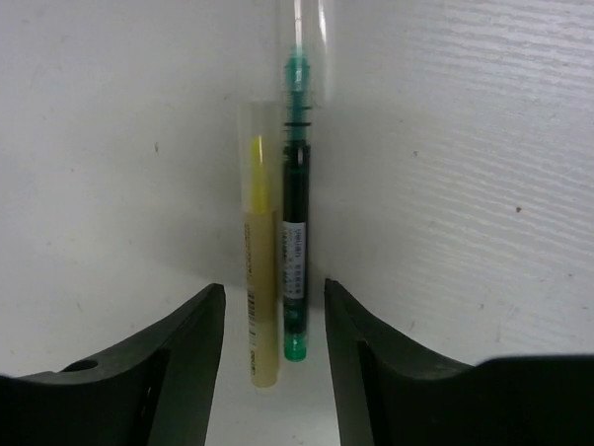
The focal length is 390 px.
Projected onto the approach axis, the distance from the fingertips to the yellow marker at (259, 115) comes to 1.6 inches.
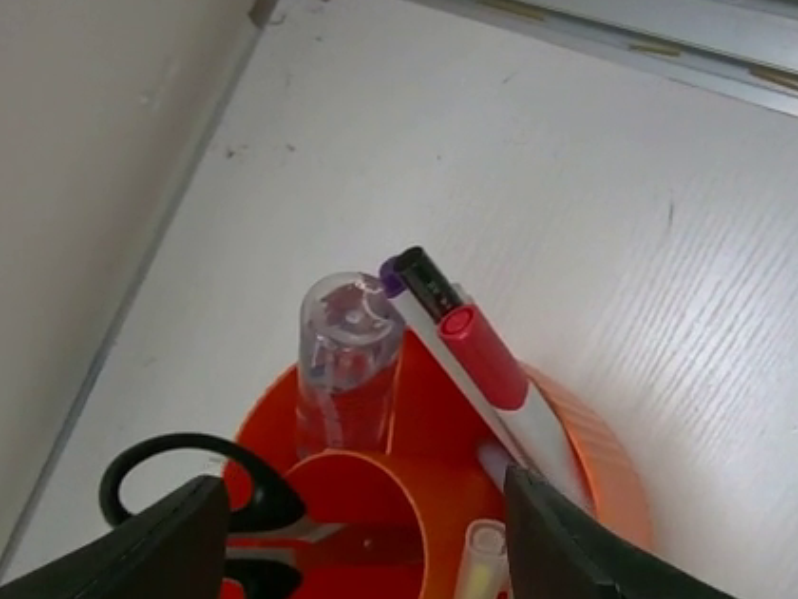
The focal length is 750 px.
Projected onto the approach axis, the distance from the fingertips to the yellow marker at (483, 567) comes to 0.6 inches.
